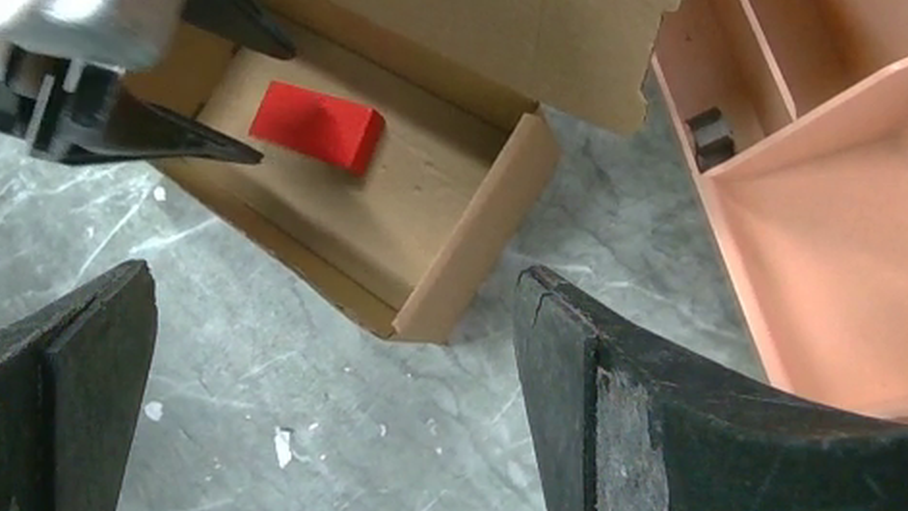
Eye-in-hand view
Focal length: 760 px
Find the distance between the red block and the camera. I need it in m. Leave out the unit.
0.334
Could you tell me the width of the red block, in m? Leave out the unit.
0.029
